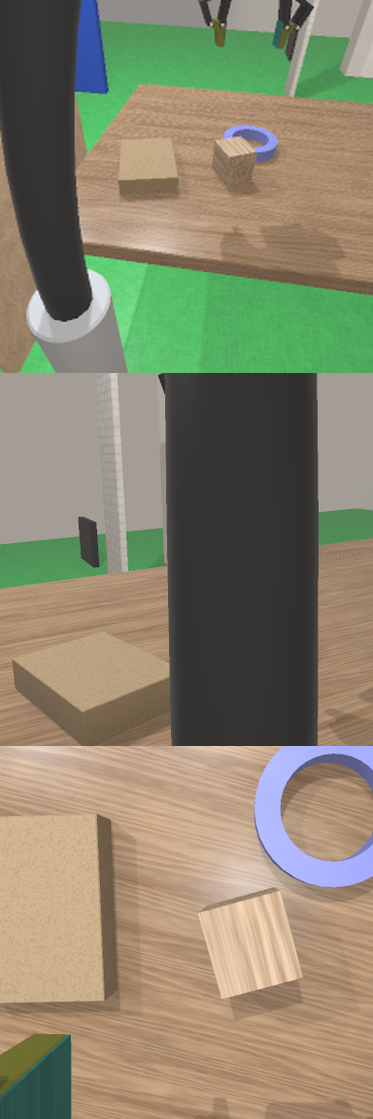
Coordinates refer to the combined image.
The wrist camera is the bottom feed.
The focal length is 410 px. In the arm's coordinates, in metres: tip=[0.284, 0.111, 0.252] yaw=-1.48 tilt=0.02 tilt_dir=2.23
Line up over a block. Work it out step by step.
Block: pixel (250, 943)
Going straight down, the gripper lands at: (243, 950)
Offset right in the picture ≈ 0.004 m
Offset up in the picture ≈ 0.005 m
Picture right, in the arm's axes = (cos(yaw), sin(yaw)) = (cos(-1.48), sin(-1.48)) = (0.091, -0.996)
Picture up, in the arm's axes = (-sin(yaw), cos(yaw)) = (0.996, 0.091)
Move = offset right · picture right + offset up · picture up = 0.004 · (0.091, -0.996) + 0.005 · (0.996, 0.091) = (0.005, -0.004) m
Target = tip + move = (0.284, 0.111) + (0.005, -0.004) = (0.289, 0.107) m
Length of the move = √(0.005² + (-0.004)²) = 0.006 m
Already lined up (within 0.02 m)? 0.006 < 0.02, so yes
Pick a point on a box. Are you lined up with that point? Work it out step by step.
Box: pixel (37, 908)
Going straight down, the gripper lands at: (243, 950)
Offset right in the picture ≈ -0.146 m
Offset up in the picture ≈ 0.022 m
Picture right, in the arm's axes = (cos(yaw), sin(yaw)) = (cos(-1.48), sin(-1.48)) = (0.091, -0.996)
Picture up, in the arm's axes = (-sin(yaw), cos(yaw)) = (0.996, 0.091)
Move = offset right · picture right + offset up · picture up = -0.146 · (0.091, -0.996) + 0.022 · (0.996, 0.091) = (0.009, 0.147) m
Target = tip + move = (0.284, 0.111) + (0.009, 0.147) = (0.293, 0.258) m
Length of the move = √(0.009² + 0.147²) = 0.147 m
Lined up (within 0.02 m)? 0.147 ≥ 0.02, so no
